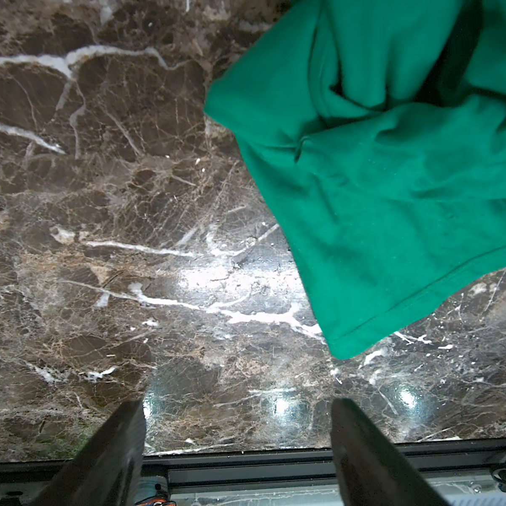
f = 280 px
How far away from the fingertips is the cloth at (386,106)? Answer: 6.5 inches
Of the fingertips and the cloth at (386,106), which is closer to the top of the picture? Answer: the cloth at (386,106)
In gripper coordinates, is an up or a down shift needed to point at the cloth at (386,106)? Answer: up
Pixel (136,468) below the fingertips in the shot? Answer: yes
